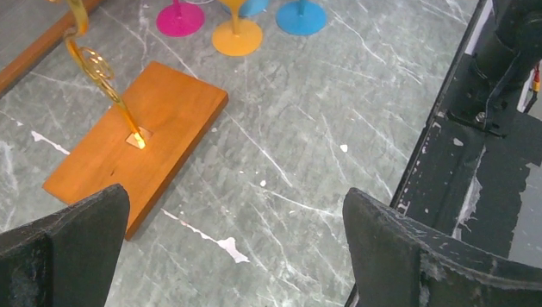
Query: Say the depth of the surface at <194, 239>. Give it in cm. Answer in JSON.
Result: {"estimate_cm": 39.4}
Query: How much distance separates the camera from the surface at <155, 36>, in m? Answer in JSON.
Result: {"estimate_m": 0.540}
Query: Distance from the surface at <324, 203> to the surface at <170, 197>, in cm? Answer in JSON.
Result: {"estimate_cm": 17.3}
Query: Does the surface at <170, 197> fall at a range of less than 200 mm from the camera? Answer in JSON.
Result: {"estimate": false}
